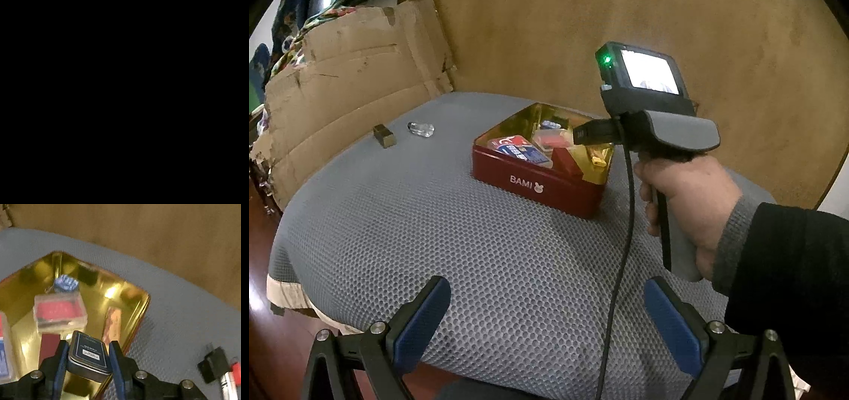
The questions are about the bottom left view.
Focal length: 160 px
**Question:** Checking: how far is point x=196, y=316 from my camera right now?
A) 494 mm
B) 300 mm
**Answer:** B)

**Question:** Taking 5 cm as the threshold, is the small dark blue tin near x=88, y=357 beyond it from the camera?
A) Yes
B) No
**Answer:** A)

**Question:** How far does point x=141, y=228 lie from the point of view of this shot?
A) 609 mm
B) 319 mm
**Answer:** B)

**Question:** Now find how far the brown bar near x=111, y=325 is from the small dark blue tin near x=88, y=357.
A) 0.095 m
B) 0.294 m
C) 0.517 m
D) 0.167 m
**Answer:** A)

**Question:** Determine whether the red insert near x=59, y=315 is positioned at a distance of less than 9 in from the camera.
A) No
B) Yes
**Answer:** B)

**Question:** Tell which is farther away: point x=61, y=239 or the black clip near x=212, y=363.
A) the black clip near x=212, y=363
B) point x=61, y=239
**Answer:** B)

